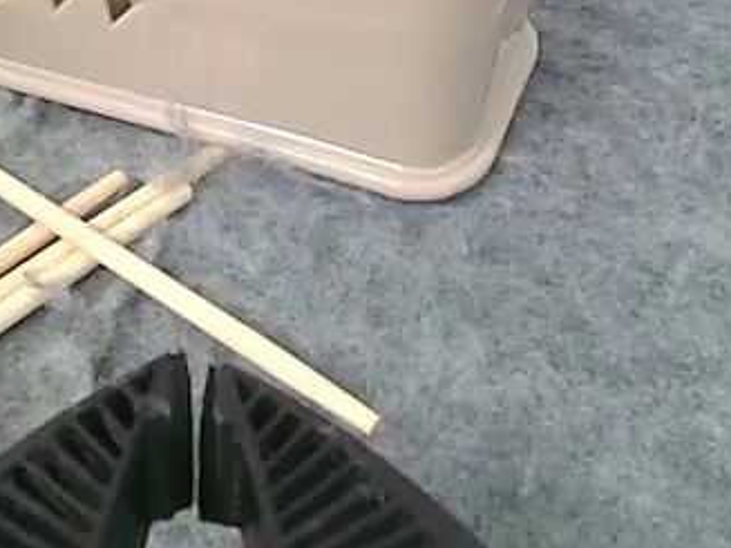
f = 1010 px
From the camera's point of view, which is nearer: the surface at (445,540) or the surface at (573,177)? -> surface at (445,540)
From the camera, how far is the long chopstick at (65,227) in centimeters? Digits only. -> 22.6
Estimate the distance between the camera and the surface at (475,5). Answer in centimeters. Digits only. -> 19.5
